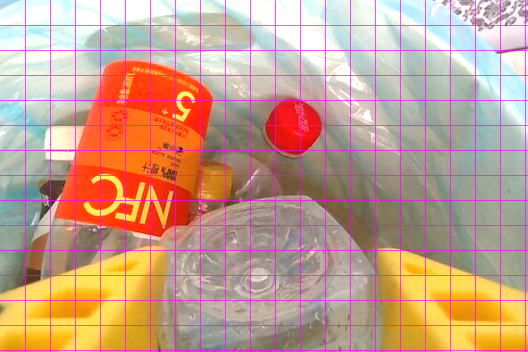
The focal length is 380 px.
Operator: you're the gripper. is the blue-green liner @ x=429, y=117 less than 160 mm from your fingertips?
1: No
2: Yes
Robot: 2
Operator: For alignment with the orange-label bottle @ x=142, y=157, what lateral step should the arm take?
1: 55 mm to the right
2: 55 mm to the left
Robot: 2
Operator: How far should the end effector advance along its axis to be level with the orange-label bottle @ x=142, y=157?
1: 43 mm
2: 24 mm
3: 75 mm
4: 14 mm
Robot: 3
